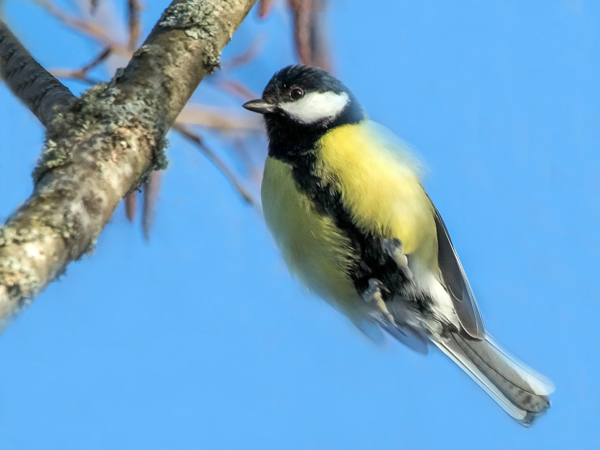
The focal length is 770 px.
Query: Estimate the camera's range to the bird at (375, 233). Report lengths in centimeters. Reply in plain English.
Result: The bird at (375, 233) sits about 22.5cm away.
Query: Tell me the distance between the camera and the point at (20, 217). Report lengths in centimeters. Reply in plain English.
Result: Depth: 14.6cm.
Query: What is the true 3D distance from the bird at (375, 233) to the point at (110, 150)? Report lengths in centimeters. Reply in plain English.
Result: It comes to 9.0cm.
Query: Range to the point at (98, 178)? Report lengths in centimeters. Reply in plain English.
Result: The camera is 15.7cm from the point at (98, 178).
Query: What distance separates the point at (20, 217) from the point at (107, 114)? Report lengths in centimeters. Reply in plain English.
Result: I get 3.2cm.
